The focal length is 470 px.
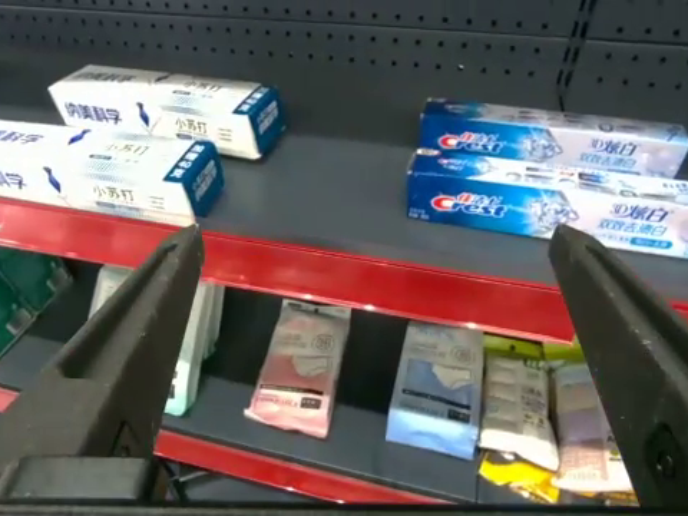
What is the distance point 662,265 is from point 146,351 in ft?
1.076

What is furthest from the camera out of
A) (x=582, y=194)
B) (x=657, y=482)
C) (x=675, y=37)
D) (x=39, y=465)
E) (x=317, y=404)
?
(x=317, y=404)

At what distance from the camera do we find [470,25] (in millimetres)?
503

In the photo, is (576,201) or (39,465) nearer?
(39,465)

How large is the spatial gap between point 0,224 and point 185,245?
36.8 cm

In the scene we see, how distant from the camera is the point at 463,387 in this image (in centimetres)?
67.1

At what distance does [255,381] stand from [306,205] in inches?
17.92

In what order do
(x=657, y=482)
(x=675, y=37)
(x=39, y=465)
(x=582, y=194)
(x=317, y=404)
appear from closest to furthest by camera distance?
(x=39, y=465) → (x=657, y=482) → (x=582, y=194) → (x=675, y=37) → (x=317, y=404)

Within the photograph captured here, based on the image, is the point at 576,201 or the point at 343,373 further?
the point at 343,373

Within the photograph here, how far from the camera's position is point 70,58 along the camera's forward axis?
2.074ft

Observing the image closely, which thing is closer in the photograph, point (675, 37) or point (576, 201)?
point (576, 201)

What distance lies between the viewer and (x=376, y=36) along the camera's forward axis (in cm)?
53.0

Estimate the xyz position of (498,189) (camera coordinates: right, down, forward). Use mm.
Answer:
(102, -46, 319)

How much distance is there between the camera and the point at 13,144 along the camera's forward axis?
35.6cm

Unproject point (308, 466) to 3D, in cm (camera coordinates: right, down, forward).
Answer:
(-5.3, 28.9, 64.6)

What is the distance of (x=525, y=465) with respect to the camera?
2.044 ft

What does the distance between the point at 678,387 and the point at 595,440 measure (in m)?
0.621

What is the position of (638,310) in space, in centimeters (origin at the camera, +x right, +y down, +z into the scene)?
(6.0, 1.1, 9.8)

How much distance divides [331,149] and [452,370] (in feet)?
1.344

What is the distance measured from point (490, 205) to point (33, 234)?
1.198 feet

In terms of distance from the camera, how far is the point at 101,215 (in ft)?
1.167

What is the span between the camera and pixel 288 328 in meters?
0.756

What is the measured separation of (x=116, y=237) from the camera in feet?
1.182
